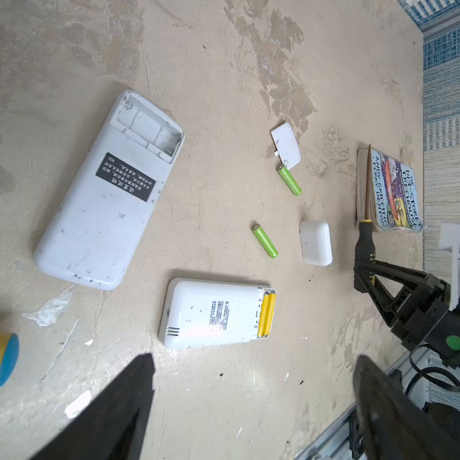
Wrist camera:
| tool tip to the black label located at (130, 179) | 150 mm |
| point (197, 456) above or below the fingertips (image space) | below |
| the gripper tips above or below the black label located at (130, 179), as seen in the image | below |
